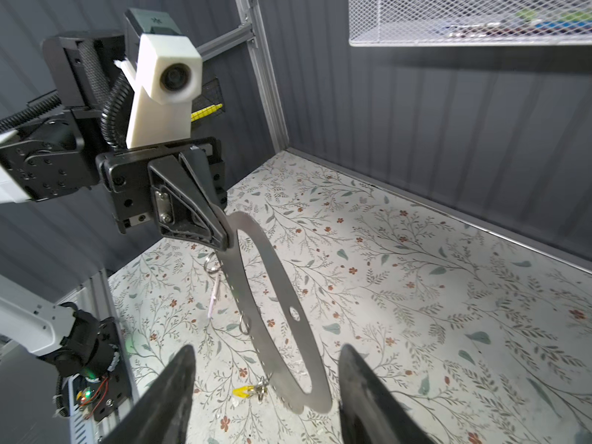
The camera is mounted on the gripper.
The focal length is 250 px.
**farther from camera: the surface at 70,185 or the surface at 399,413?**
The surface at 70,185

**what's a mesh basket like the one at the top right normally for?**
It's for holding and organizing small items.

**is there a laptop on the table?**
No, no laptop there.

**Say how far the point at 214,296 is from the floral desk at 424,307. Answer in cm. No need to be exact.**
About 42 cm

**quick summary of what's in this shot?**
A robot arm with a white camera housing holds a grey looped piece over a white floral-patterned surface, with a few small items on it, a white mesh basket at the top and dark ribbed panels behind.

